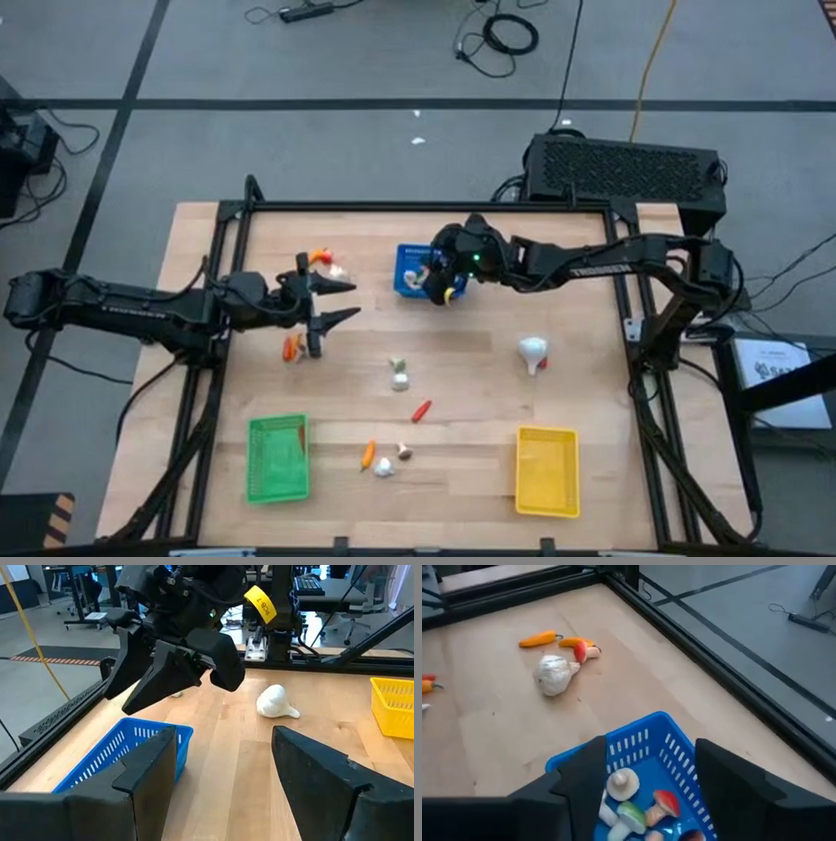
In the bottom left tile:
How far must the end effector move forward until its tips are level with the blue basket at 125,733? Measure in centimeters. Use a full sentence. Measured along the approach axis, the fingertips are short of the blue basket at 125,733 by 25.2cm.
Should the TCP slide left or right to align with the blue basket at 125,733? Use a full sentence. Horizontally, the blue basket at 125,733 is offset from the gripper to the left.
